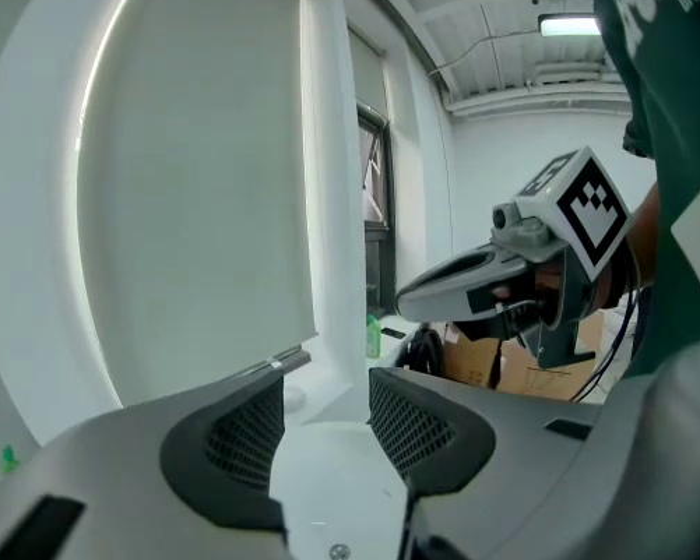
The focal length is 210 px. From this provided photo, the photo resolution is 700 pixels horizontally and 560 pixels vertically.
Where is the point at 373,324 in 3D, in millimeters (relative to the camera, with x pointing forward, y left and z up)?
(1050, -120, -224)

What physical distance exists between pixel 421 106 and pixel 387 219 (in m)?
0.888

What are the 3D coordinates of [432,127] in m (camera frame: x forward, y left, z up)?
(1.440, -0.698, 1.214)

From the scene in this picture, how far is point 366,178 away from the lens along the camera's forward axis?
57.08 inches

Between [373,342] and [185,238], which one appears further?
[373,342]

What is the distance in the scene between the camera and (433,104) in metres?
1.505

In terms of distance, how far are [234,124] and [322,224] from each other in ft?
1.538

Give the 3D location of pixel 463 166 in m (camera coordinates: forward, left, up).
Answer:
(2.190, -1.366, 1.310)

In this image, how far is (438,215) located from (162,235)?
169.3 cm

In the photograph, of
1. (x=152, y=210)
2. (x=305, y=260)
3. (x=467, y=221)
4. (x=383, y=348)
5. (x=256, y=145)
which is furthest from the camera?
(x=467, y=221)

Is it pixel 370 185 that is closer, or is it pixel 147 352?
pixel 147 352

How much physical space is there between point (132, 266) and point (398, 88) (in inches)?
71.47

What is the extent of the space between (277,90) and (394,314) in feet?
5.121

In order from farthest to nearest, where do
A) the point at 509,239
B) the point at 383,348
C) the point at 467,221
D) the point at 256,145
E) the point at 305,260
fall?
the point at 467,221 → the point at 383,348 → the point at 305,260 → the point at 256,145 → the point at 509,239

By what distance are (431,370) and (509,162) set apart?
2363 mm

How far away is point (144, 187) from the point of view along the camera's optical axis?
1.185ft

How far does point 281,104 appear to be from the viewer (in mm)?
621

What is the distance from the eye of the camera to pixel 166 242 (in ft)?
1.431

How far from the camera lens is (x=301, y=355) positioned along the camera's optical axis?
1025mm

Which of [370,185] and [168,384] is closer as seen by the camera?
[168,384]

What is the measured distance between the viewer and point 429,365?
1.174 meters

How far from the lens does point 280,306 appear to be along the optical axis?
0.760 m

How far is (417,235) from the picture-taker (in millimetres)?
1409
